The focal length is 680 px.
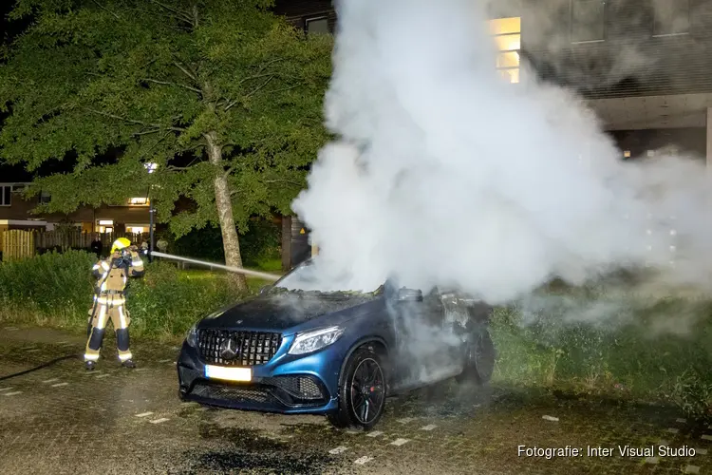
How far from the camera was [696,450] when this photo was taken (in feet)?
19.2

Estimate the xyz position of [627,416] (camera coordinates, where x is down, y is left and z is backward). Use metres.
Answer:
(1.85, -2.81, -6.98)

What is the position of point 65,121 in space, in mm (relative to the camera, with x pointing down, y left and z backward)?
(-2189, 5458, -12734)

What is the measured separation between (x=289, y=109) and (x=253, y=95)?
0.73 metres

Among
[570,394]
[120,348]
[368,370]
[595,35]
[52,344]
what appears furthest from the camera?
[595,35]

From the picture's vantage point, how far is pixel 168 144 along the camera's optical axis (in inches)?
552

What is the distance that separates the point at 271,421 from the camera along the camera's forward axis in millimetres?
6758

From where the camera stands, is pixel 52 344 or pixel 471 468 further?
pixel 52 344

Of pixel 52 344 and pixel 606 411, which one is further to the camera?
pixel 52 344

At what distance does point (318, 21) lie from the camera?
21984mm

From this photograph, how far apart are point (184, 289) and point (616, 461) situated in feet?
27.4

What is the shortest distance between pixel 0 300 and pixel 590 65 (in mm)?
14074

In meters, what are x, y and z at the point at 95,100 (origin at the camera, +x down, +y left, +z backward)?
(-2.52, 4.79, -12.43)

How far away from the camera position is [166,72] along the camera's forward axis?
1272 cm

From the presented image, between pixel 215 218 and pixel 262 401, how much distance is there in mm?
8317

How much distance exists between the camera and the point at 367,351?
254 inches

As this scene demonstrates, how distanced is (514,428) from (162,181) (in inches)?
377

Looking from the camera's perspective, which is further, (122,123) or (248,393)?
(122,123)

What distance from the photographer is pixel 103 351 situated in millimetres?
10602

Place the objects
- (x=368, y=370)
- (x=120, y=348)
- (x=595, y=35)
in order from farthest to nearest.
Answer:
(x=595, y=35) > (x=120, y=348) > (x=368, y=370)

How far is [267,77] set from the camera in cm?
1299

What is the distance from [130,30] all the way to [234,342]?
768cm

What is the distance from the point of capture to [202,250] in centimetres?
3584
